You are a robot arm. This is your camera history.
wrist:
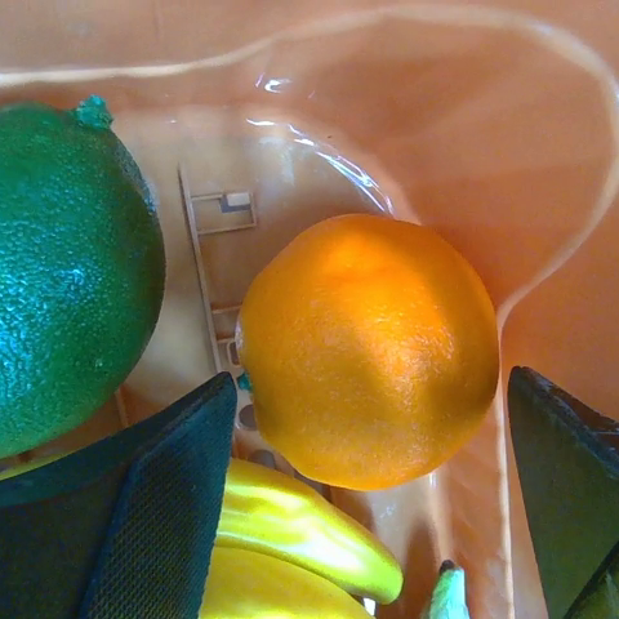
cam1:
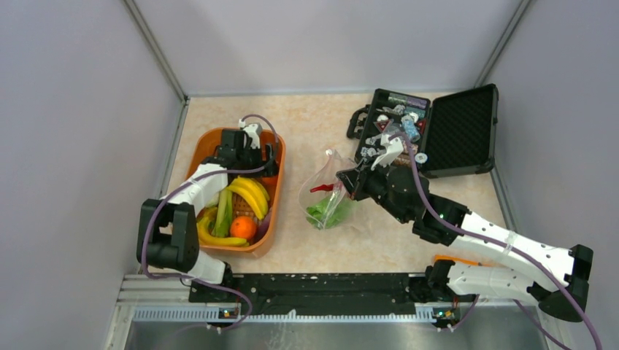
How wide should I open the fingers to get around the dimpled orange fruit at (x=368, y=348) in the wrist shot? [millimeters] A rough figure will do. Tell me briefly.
Something like 65mm.

